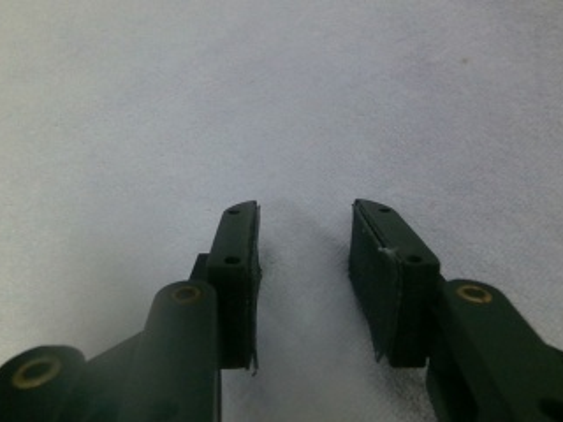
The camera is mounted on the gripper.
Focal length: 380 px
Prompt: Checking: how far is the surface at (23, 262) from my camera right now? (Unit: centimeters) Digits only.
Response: 15.3

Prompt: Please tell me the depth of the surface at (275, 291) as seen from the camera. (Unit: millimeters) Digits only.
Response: 137

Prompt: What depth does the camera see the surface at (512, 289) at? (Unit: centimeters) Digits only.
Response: 12.7

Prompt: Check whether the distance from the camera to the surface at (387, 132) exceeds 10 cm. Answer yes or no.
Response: Yes

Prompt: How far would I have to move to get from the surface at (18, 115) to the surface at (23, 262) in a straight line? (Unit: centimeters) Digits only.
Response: 8.0

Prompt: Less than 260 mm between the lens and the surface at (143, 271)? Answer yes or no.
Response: Yes

